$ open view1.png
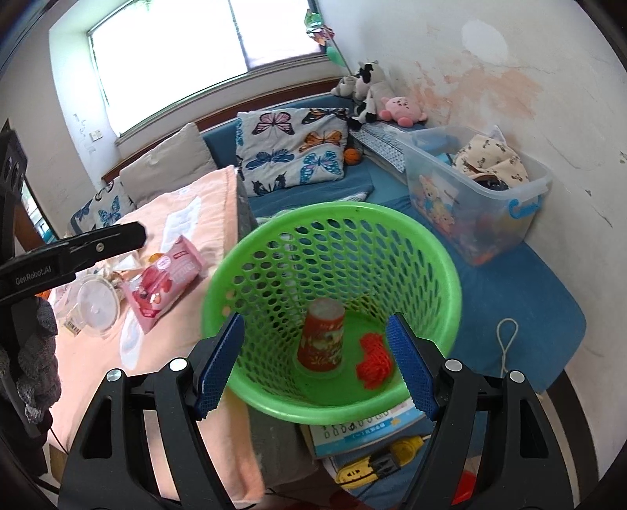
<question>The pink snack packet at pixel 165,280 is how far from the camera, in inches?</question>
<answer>~10.1 in.</answer>
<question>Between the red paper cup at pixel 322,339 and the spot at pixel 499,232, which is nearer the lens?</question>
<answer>The red paper cup at pixel 322,339.</answer>
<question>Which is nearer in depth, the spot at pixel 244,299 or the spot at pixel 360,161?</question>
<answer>The spot at pixel 244,299.</answer>
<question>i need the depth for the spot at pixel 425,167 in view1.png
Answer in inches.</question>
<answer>~23.6 in.</answer>
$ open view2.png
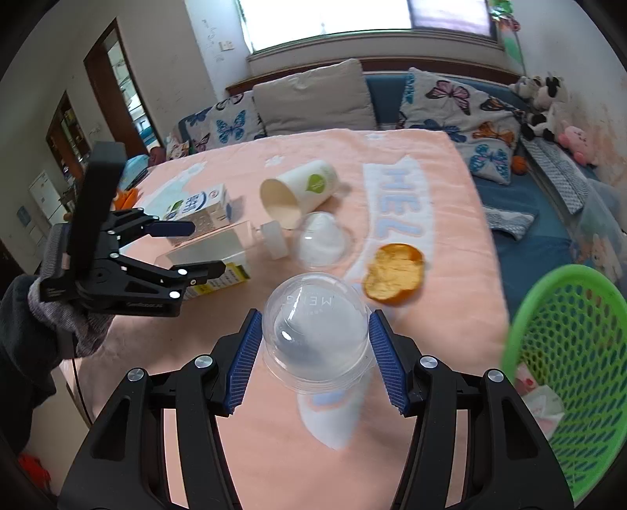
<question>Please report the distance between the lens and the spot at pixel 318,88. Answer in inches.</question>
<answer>~37.1 in.</answer>
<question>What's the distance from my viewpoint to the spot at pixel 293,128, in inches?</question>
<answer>~43.4 in.</answer>
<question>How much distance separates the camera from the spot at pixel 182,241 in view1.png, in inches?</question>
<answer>~11.3 in.</answer>
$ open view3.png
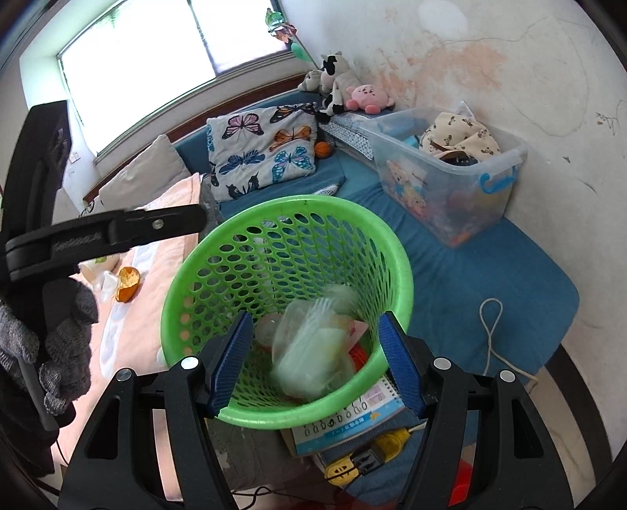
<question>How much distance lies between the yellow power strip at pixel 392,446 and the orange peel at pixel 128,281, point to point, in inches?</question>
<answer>~19.9 in.</answer>
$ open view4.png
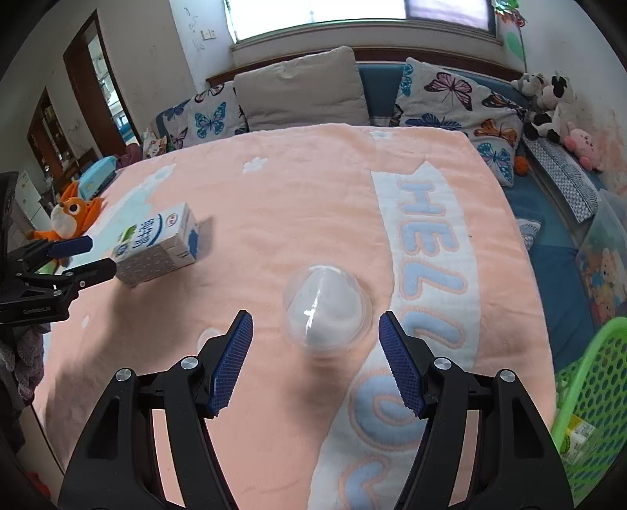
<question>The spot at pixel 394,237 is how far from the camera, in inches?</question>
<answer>~8.4 in.</answer>
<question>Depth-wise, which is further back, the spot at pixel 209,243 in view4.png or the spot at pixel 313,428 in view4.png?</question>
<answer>The spot at pixel 209,243 in view4.png.</answer>
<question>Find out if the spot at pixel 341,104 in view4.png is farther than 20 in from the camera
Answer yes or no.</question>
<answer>Yes.</answer>
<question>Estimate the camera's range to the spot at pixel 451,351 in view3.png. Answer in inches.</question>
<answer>~14.9 in.</answer>
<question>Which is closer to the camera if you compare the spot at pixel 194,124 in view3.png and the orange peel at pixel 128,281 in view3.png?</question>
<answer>The orange peel at pixel 128,281 in view3.png.</answer>
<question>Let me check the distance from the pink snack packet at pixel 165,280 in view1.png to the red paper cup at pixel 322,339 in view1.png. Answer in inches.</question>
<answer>~9.2 in.</answer>
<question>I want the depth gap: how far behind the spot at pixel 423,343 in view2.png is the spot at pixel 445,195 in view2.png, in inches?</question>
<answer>~4.5 in.</answer>
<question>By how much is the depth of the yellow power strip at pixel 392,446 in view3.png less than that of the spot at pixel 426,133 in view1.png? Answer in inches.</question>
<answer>15.7 in.</answer>
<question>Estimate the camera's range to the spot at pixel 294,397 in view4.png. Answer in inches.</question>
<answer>~5.4 in.</answer>
